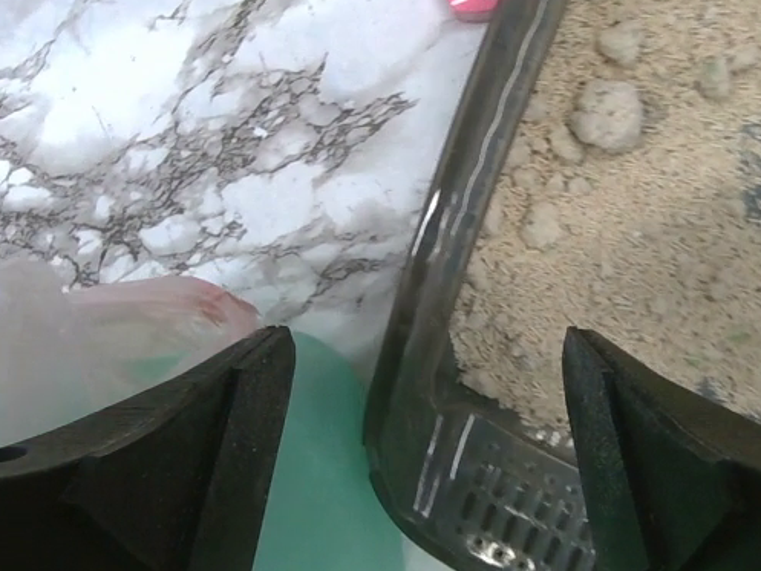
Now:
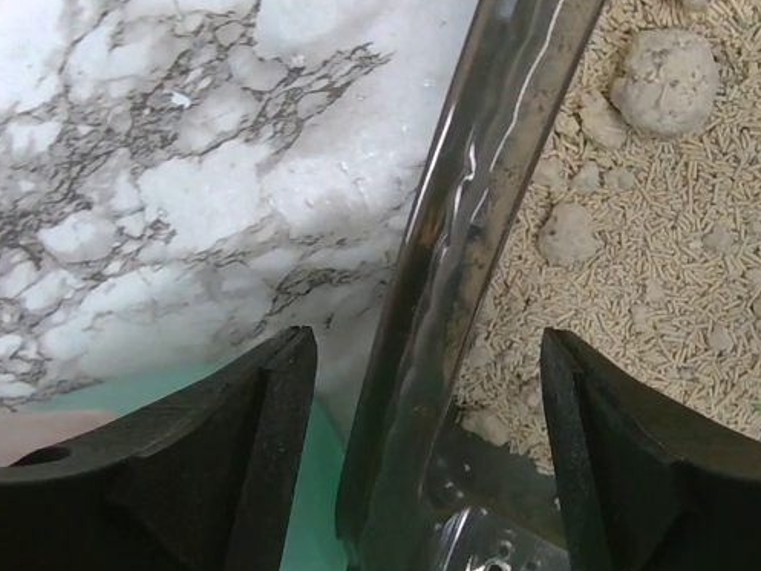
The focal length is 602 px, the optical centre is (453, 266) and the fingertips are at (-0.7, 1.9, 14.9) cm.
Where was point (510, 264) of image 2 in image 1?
[499, 247]
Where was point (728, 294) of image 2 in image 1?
[662, 272]
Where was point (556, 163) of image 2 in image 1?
[533, 172]
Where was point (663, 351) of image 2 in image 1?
[616, 317]
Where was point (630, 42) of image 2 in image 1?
[583, 89]
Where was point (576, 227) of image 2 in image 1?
[548, 220]
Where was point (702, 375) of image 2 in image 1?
[646, 335]
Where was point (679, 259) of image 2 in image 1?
[625, 245]
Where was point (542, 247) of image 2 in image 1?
[523, 234]
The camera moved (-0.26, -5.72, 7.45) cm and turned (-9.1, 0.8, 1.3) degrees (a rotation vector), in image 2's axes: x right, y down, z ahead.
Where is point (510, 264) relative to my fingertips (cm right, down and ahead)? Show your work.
Match in image 1: (499, 247)
Lens distortion: small
With the camera's turn undone = (499, 247) rotated by (9.1, -0.8, -1.3) degrees = (490, 149)
Shift in y = 149 - 264 = -115 px
Pixels from centre = 149 - 266 = -117 px
Depth = (focal length * move down - pixels from centre * move ahead) / shift = (602 * (-5.72) - (-117) * 7.45) / (-115) = (-3443.44 - (-871.65)) / (-115) = -2571.79 / (-115) = 22.4 cm
Right of the camera = (x - centre x) * depth / focal length = (510 - 453) * 22.4 / 602 = 2.1 cm
Down from the camera = (y - centre y) * depth / focal length = (264 - 266) * 22.4 / 602 = -0.1 cm
From the fingertips = (right, down, depth) - fingertips = (2.1, -0.1, 22.4) - (-0.7, 1.9, 14.9) = (2.8, -2.0, 7.5) cm
Would closing now pinch that exact spot? no
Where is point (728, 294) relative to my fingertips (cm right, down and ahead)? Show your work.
Match in image 1: (662, 272)
Lens distortion: small
With the camera's turn undone = (662, 272) rotated by (9.1, -0.8, -1.3) degrees = (654, 171)
Shift in y = 171 - 294 = -123 px
Pixels from centre = 171 - 266 = -95 px
Depth = (focal length * move down - pixels from centre * move ahead) / shift = (602 * (-5.72) - (-95) * 7.45) / (-123) = (-3443.44 - (-707.75)) / (-123) = -2735.69 / (-123) = 22.2 cm
Right of the camera = (x - centre x) * depth / focal length = (728 - 453) * 22.2 / 602 = 10.1 cm
Down from the camera = (y - centre y) * depth / focal length = (294 - 266) * 22.2 / 602 = 1.0 cm
From the fingertips = (right, down, depth) - fingertips = (10.1, 1.0, 22.2) - (-0.7, 1.9, 14.9) = (10.8, -0.9, 7.3) cm
Would closing now pinch that exact spot? no
